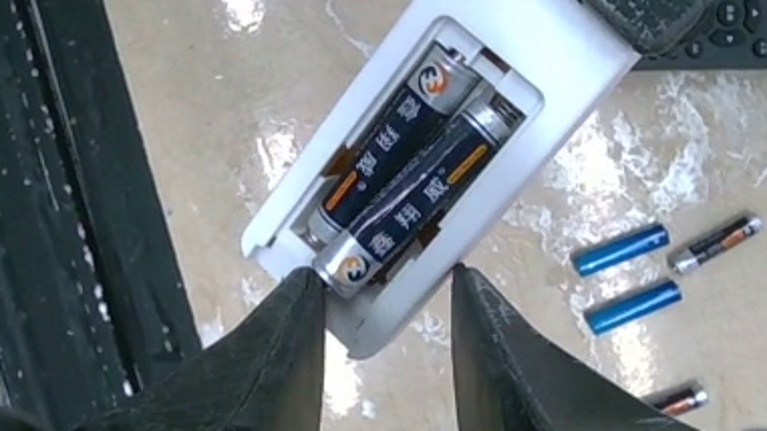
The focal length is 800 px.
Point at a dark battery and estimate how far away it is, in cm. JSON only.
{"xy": [441, 83], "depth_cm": 13.8}
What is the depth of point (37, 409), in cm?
38.9
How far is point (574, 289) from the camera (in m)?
0.367
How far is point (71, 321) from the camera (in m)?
0.385
